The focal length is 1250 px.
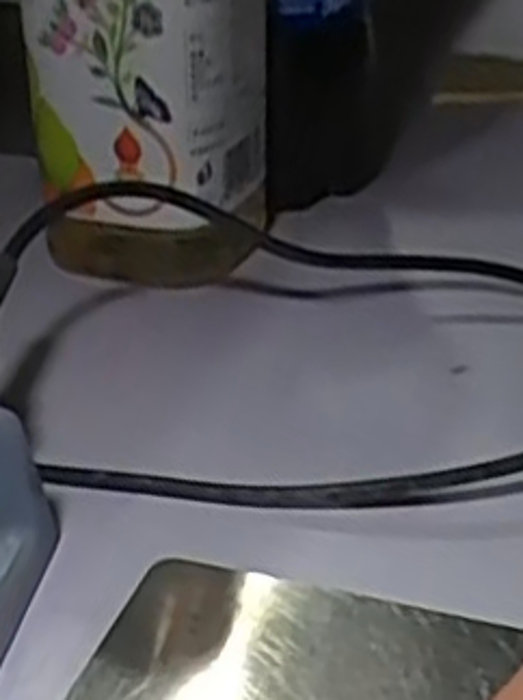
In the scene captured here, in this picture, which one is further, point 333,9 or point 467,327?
point 333,9

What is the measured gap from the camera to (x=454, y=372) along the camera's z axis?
405mm

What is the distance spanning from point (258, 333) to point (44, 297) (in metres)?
0.088

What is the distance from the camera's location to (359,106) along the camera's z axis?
555 millimetres

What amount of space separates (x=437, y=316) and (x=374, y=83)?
17.5cm

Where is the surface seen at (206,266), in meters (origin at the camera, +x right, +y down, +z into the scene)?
(-0.020, -0.029, 0.460)

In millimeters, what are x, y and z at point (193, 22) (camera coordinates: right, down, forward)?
(-23, -104, 421)

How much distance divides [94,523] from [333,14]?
26.2 centimetres

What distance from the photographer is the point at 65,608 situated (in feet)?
0.969

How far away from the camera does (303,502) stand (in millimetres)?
329

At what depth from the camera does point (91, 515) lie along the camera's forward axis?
13.12 inches

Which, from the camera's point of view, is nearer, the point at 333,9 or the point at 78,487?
the point at 78,487

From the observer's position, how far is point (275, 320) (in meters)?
0.427

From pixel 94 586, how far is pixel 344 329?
15.4 centimetres

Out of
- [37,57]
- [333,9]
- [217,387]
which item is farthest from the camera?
[333,9]

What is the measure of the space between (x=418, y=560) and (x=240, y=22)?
216mm

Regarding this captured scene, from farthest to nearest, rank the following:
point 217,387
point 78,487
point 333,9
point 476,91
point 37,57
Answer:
point 476,91 → point 333,9 → point 37,57 → point 217,387 → point 78,487

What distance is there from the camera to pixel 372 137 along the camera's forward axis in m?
0.568

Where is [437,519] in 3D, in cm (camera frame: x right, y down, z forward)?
(4.5, 4.4, 32.6)

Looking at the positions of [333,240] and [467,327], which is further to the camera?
[333,240]

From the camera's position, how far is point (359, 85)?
55.4 cm

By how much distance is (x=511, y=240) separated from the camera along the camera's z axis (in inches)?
20.10

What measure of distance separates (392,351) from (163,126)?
108 millimetres
